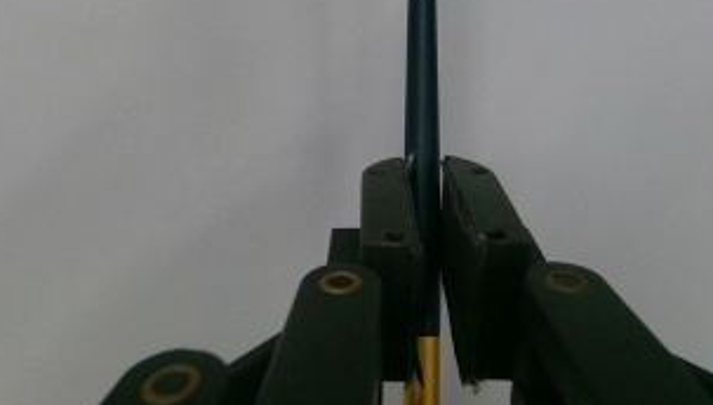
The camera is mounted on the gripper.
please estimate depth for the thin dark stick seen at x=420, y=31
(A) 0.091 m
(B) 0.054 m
(A) 0.091 m
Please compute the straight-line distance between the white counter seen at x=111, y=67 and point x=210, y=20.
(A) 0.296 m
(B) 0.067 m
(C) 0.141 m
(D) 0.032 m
(D) 0.032 m
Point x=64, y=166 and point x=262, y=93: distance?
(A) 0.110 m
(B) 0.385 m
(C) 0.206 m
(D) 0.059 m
(D) 0.059 m
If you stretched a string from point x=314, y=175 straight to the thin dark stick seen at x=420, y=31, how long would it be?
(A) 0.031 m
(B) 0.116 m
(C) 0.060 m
(C) 0.060 m
